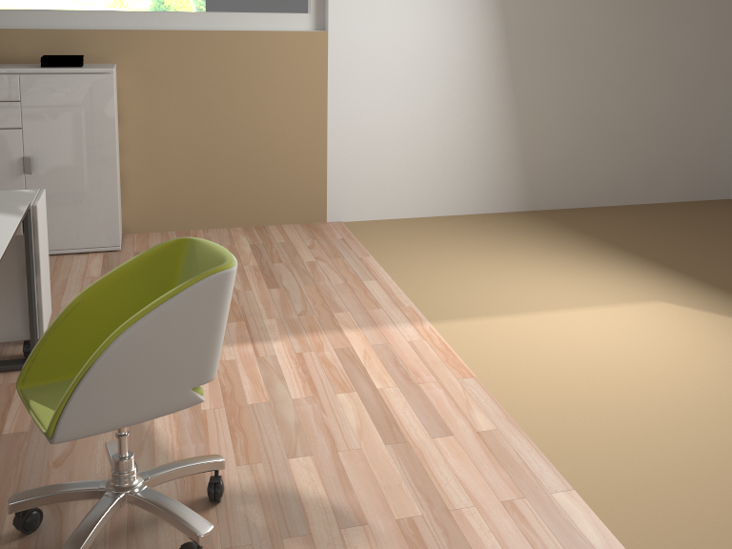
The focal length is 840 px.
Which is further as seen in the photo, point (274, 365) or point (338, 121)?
point (338, 121)

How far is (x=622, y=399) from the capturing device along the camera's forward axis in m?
3.39

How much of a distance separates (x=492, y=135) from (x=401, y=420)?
3.18 meters

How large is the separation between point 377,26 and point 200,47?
117 centimetres

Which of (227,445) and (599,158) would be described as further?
(599,158)

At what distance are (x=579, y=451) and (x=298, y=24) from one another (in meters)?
3.48

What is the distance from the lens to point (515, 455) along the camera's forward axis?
300cm

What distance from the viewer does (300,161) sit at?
18.4 ft

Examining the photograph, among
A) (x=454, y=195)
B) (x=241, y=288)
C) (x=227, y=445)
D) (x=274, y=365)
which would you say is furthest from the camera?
(x=454, y=195)

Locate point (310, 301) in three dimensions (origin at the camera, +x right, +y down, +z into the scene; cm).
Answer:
(-28, 13, 437)

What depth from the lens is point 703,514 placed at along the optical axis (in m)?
2.69

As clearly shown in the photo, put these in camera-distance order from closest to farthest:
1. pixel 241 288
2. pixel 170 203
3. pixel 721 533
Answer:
1. pixel 721 533
2. pixel 241 288
3. pixel 170 203

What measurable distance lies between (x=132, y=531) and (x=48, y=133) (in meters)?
2.91

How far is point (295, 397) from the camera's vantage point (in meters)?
3.39

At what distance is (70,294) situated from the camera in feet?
14.6

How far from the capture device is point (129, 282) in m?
2.55

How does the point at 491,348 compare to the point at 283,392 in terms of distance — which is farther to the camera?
the point at 491,348

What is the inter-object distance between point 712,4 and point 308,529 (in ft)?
17.0

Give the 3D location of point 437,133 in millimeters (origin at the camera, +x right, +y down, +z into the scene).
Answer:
(503, -979, 5803)

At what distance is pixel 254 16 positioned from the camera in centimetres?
532

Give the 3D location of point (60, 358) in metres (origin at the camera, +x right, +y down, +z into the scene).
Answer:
(-0.87, 0.23, 2.50)

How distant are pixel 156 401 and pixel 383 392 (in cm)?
127

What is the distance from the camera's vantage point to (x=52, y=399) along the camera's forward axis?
239 cm
